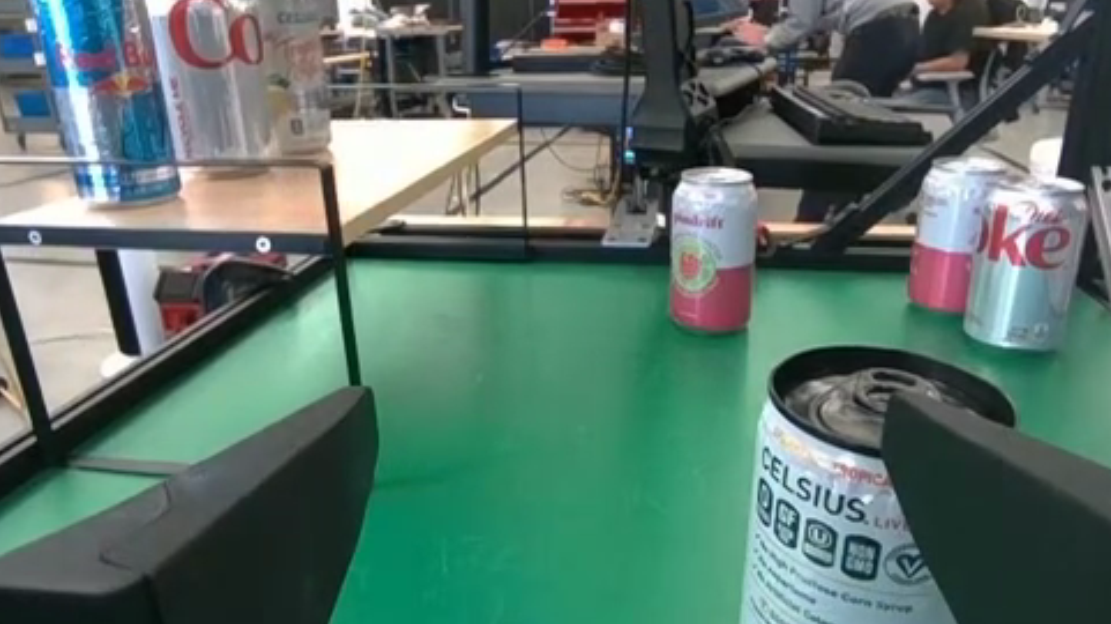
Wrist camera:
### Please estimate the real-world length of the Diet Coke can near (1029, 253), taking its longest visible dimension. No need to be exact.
0.12 m, roughly.

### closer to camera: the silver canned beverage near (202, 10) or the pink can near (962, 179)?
The silver canned beverage, it seems.

